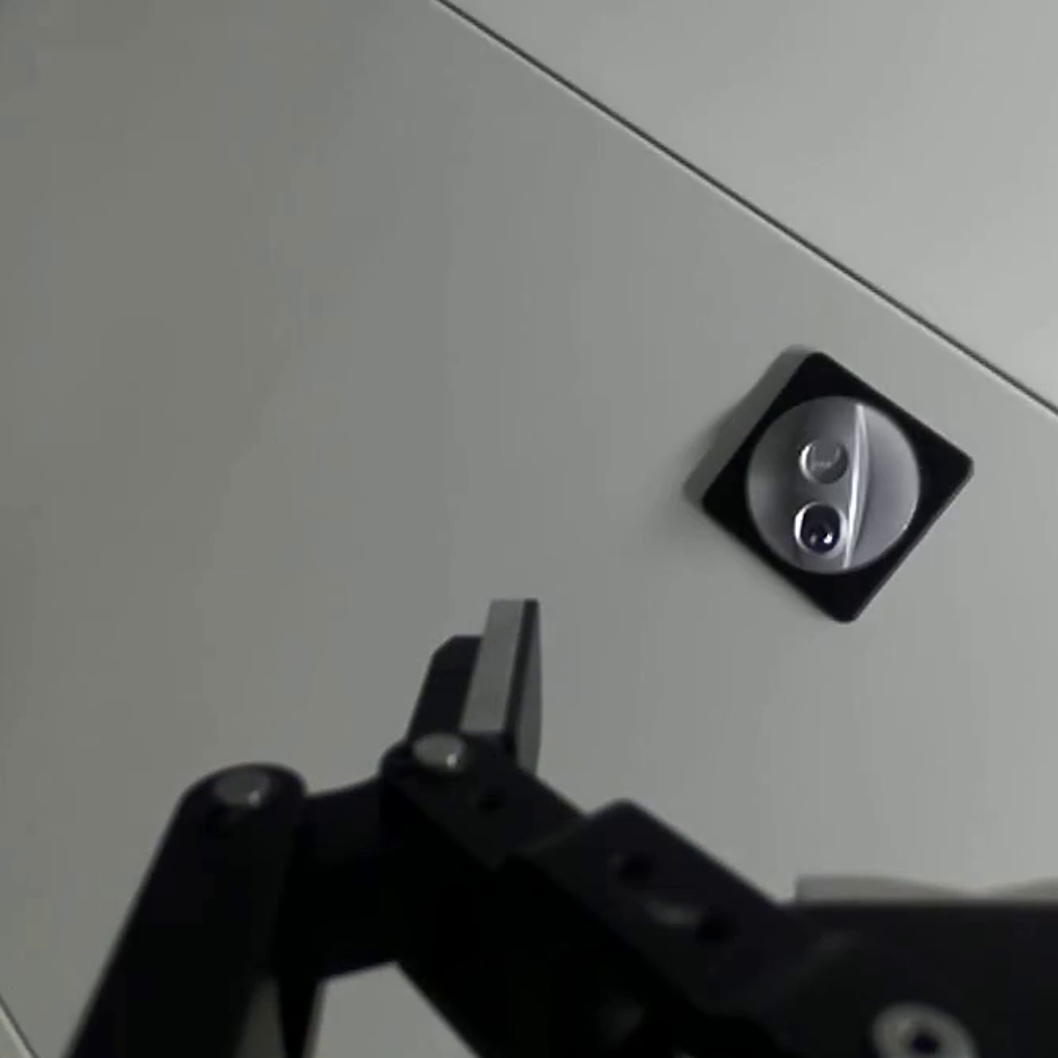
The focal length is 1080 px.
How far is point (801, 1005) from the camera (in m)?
0.074
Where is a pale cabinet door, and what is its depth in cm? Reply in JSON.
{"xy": [251, 414], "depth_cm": 62.3}
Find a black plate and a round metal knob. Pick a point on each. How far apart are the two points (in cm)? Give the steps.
Black plate: at (943, 469), depth: about 46.7 cm
Round metal knob: at (834, 485), depth: about 47.4 cm
Gap across the image: about 4.6 cm
Depth gap = 47.4 - 46.7 = 0.7 cm
Straight-line distance = sqrt(gap across the image^2 + depth gap^2) = sqrt(4.6^2 + 0.7^2) = 4.7 cm
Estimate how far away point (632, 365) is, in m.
0.534
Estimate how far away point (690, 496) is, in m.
0.515
